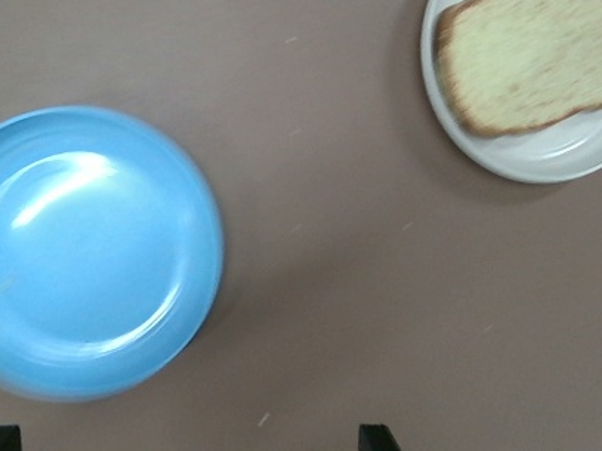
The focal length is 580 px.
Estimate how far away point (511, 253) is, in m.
0.45
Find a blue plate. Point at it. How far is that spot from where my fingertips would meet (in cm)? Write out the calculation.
Where the fingertips would meet: at (192, 437), depth ≈ 16.4 cm
Blue plate: at (68, 252), depth ≈ 40.7 cm
Ahead = object depth − fingertip depth = 40.7 − 16.4 = 24.3 cm
Right of the fingertips ≈ -10.3 cm
Down from the fingertips ≈ -4.0 cm
Straight-line distance = √(ahead² + right² + down²) = √(24.3² + (-10.3)² + (-4.0)²) = 26.7 cm
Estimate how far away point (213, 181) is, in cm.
42.2
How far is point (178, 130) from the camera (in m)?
0.41
